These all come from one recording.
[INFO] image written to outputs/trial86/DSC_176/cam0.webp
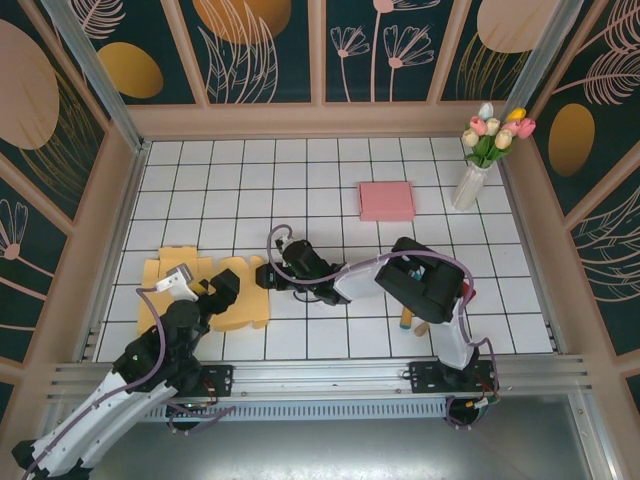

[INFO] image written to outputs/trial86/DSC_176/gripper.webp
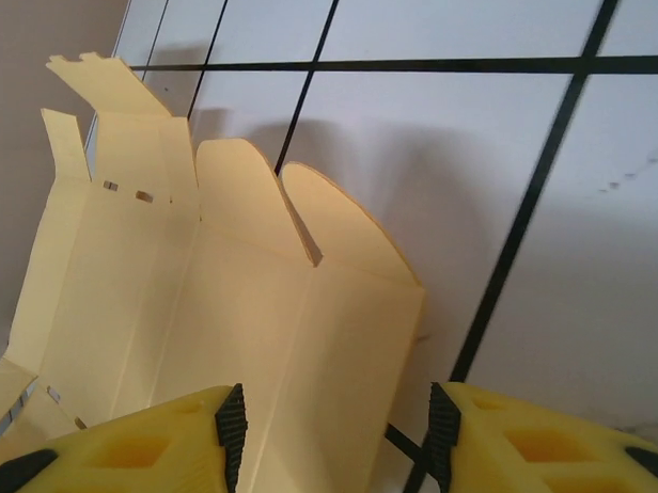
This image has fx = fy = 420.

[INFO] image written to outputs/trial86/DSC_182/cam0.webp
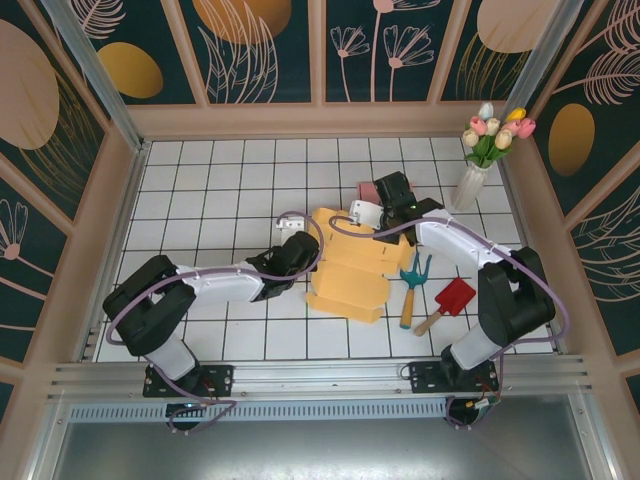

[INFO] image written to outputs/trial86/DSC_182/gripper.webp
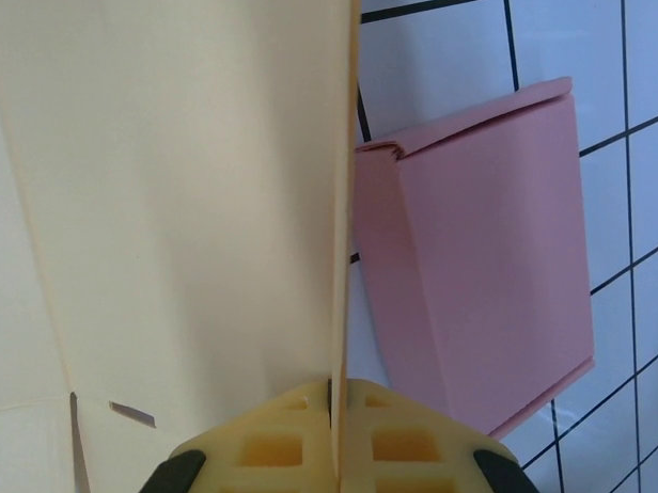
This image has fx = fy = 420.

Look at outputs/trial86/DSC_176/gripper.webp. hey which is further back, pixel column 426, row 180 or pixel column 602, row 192 Pixel column 426, row 180 sits farther back.
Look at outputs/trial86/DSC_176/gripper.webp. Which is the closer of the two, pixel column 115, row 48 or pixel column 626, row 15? That would be pixel column 626, row 15.
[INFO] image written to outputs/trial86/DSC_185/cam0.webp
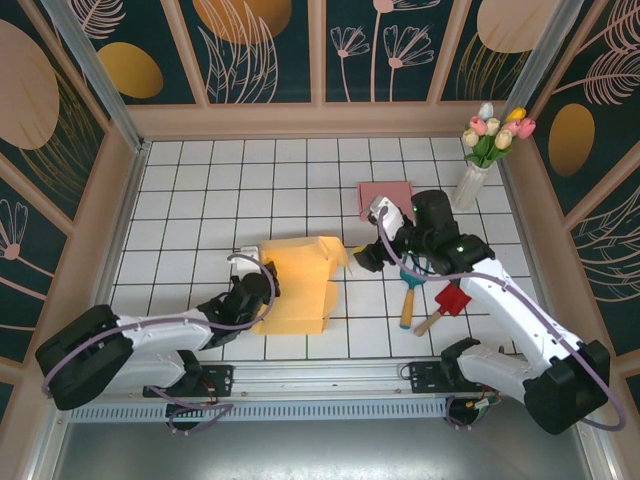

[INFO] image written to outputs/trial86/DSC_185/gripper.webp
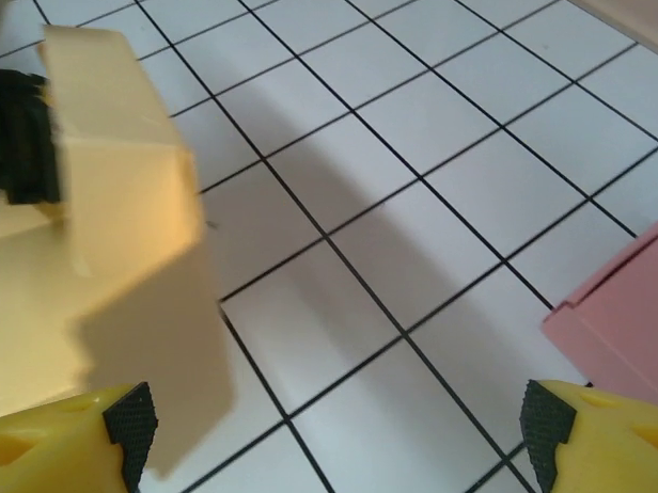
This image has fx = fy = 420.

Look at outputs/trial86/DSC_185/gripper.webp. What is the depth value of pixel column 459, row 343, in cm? Looks like 29.8 centimetres.
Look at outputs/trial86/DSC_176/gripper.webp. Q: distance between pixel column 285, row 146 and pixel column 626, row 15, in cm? The distance is about 11.3 centimetres.
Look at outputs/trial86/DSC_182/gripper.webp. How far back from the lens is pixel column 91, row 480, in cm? I'd estimate 16.4 centimetres.
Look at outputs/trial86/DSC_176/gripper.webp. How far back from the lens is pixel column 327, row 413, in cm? It's 10.9 centimetres away.
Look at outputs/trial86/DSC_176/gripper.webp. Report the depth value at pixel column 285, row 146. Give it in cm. The depth is 16.8 centimetres.
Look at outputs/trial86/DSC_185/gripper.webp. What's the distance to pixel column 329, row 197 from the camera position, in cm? I'd estimate 36.0 centimetres.
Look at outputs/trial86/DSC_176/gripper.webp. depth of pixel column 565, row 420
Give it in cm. That's 7.0 centimetres.
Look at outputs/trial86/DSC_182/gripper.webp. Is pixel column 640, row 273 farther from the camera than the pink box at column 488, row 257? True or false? True
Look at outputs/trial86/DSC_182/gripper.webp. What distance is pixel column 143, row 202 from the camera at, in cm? 14.1 centimetres from the camera.
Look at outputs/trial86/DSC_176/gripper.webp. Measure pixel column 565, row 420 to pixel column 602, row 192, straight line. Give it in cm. Approximately 4.7 centimetres.
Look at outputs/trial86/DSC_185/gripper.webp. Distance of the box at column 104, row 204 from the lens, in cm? About 14.0 centimetres from the camera.
